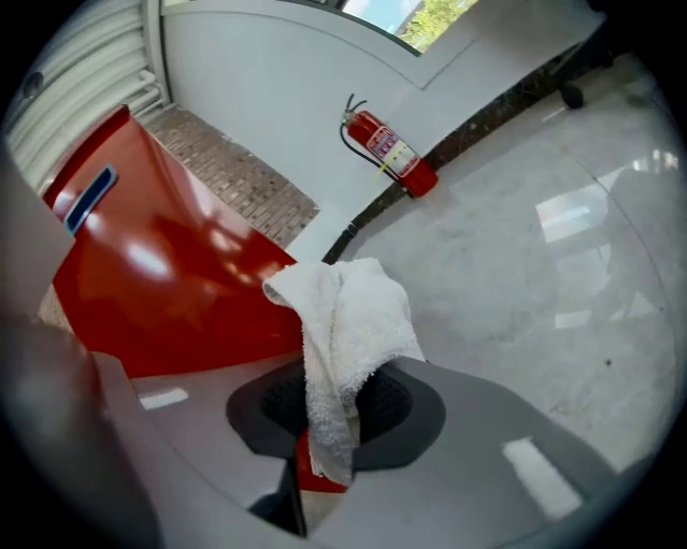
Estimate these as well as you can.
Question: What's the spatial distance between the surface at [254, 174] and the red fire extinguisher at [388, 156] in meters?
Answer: Best guess: 1.106 meters.

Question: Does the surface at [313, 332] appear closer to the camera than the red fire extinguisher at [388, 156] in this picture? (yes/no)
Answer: yes

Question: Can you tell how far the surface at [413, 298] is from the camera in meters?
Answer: About 0.306 meters from the camera.

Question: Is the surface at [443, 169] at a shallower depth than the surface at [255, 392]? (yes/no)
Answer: no

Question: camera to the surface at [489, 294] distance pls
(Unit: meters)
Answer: 0.175 meters.

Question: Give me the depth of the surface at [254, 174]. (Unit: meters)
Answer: Around 1.079 meters.

